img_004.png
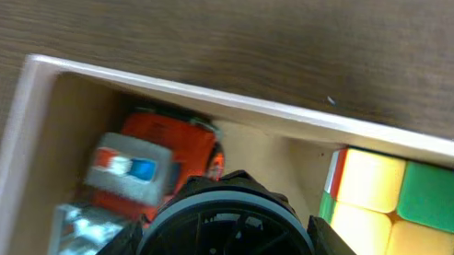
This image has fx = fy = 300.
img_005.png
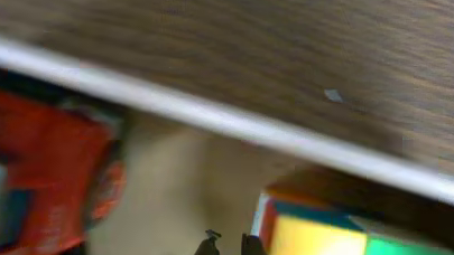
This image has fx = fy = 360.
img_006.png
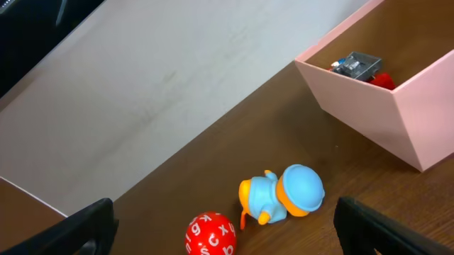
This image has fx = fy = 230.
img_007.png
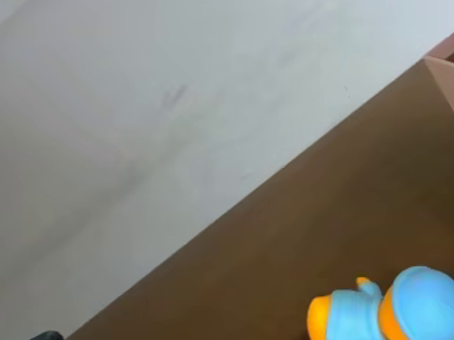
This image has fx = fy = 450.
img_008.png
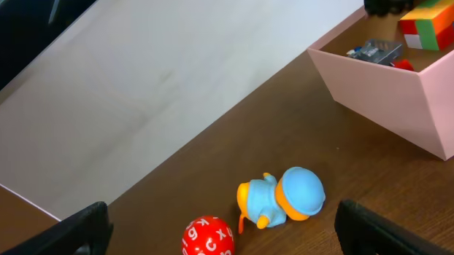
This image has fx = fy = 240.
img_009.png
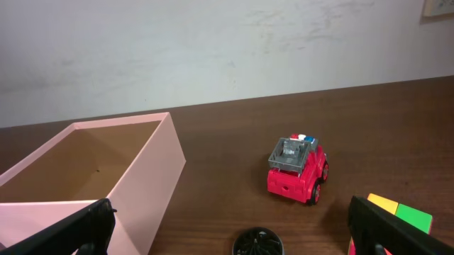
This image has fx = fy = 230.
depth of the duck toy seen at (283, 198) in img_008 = 0.260 m
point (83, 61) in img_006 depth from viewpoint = 0.533 m
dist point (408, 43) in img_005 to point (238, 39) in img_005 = 0.070 m
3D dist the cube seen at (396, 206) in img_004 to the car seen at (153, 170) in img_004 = 0.108 m
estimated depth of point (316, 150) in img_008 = 0.338 m
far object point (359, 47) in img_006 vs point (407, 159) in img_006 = Point (359, 47) in img_006
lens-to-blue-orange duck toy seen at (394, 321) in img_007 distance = 0.244 m
